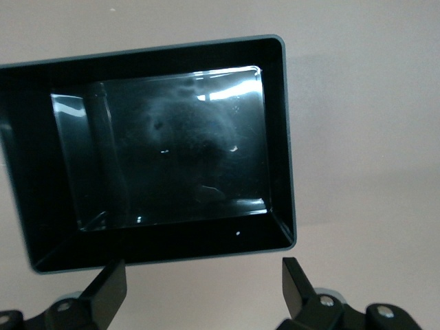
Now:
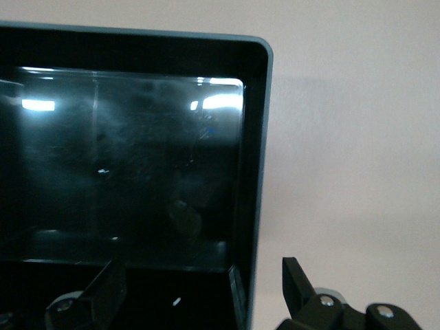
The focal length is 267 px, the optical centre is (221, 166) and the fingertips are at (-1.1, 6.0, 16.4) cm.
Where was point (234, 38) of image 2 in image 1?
[254, 38]
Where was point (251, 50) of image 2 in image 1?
[268, 44]
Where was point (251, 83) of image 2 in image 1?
[267, 67]
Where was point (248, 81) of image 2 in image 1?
[264, 66]
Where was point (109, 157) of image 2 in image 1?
[168, 140]
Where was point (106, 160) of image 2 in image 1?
[166, 142]
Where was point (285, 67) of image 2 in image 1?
[289, 50]
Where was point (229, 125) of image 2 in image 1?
[254, 101]
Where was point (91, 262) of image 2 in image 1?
[165, 222]
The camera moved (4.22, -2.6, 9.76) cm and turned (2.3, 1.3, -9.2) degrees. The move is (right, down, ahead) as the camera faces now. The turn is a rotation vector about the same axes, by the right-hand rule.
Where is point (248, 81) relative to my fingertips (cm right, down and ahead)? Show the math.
In image 1: (264, 66)
Lens distortion: small
With the camera's turn undone = (264, 66) rotated by (-2.3, -1.3, 9.2) degrees = (272, 86)
Parallax in x = 272 - 248 = 24 px
Pixels from centre = 272 - 221 = 51 px
Depth = (focal length × move right - pixels from centre × move ahead) / parallax = (267 × 4.22 - 51 × 9.76) / 24 = (1126.74 - 497.76) / 24 = 628.98 / 24 = 26.2 cm
Right of the camera = (x - centre x) × depth / focal length = (248 - 221) × 26.2 / 267 = 2.6 cm
Down from the camera = (y - centre y) × depth / focal length = (81 - 166) × 26.2 / 267 = -8.3 cm
Offset = (right, down, depth) - fingertips = (2.6, -8.3, 26.2) - (-1.1, 6.0, 16.4) = (3.7, -14.3, 9.8) cm
If I closed now, would that point be between the fingertips? no
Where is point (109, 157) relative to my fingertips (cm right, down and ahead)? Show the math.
In image 1: (168, 140)
Lens distortion: small
With the camera's turn undone = (168, 140) rotated by (-2.3, -1.3, 9.2) degrees = (166, 142)
Parallax in x = 166 - 109 = 57 px
Pixels from centre = 166 - 221 = -55 px
Depth = (focal length × move right - pixels from centre × move ahead) / parallax = (267 × 4.22 - (-55) × 9.76) / 57 = (1126.74 - (-536.8)) / 57 = 1663.54 / 57 = 29.2 cm
Right of the camera = (x - centre x) × depth / focal length = (109 - 221) × 29.2 / 267 = -12.2 cm
Down from the camera = (y - centre y) × depth / focal length = (157 - 166) × 29.2 / 267 = -1.0 cm
Offset = (right, down, depth) - fingertips = (-12.2, -1.0, 29.2) - (-1.1, 6.0, 16.4) = (-11.1, -7.0, 12.8) cm
If I closed now, would that point be between the fingertips? no
